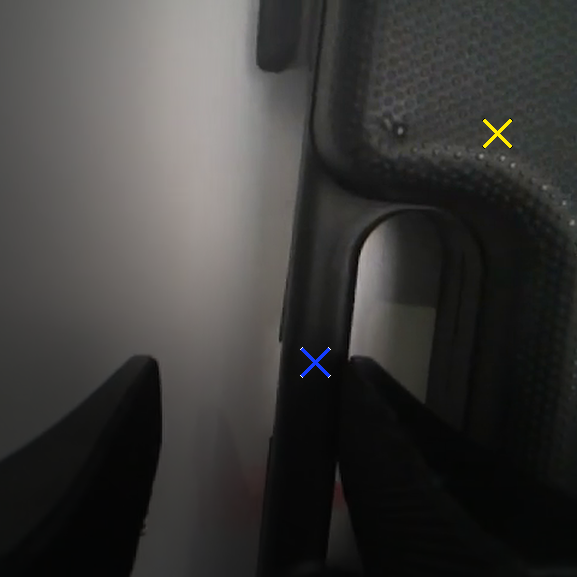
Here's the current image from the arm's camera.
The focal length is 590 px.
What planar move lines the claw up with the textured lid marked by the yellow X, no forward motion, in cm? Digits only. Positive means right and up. +4, +6
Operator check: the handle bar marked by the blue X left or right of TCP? right
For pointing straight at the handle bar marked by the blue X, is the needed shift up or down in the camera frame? up
